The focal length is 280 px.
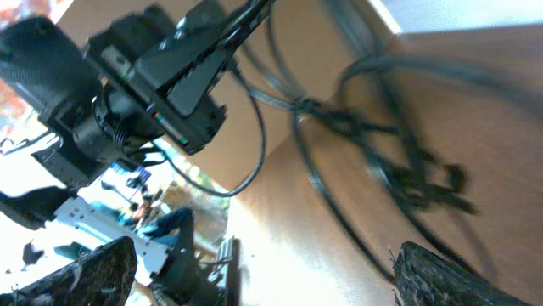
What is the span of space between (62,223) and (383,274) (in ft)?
1.60

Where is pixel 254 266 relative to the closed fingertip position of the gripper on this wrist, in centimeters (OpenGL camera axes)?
(-3.0, -20.9, -49.6)

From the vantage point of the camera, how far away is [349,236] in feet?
1.46

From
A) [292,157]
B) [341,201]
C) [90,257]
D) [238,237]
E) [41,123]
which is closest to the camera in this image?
[90,257]

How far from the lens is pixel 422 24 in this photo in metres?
0.73

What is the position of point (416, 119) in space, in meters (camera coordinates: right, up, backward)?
(0.280, 0.064, -0.523)

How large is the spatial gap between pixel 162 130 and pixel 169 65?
0.168 feet

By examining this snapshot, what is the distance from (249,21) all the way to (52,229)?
18.80 inches

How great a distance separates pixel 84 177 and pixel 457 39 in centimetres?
73.6

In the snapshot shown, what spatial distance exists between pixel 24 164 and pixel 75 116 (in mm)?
152

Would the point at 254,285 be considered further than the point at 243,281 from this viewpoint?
No

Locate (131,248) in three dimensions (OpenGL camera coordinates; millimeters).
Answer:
(-47, -33, -94)

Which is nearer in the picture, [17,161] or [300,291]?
[17,161]

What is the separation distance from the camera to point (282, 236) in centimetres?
58.8

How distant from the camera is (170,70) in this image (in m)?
0.17

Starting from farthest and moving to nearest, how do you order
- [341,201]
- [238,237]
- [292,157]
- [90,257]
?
[292,157] → [238,237] → [341,201] → [90,257]

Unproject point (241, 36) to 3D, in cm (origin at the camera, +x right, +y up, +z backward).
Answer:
(-1.7, 7.0, -16.6)

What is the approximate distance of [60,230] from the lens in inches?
17.37

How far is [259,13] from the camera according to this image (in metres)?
0.16

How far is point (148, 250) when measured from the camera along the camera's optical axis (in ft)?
1.60

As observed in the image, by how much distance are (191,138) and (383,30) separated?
883 millimetres

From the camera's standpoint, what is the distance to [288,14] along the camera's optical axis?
845 mm

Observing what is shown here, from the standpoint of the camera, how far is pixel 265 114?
37.62 inches

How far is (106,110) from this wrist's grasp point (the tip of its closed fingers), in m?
0.18

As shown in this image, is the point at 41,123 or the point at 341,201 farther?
the point at 341,201

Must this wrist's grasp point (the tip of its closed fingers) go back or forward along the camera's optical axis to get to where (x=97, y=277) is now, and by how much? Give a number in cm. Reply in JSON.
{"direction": "back", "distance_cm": 2.1}

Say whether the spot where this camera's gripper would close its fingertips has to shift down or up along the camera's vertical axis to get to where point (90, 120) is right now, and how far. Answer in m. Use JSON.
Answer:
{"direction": "up", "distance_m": 0.062}
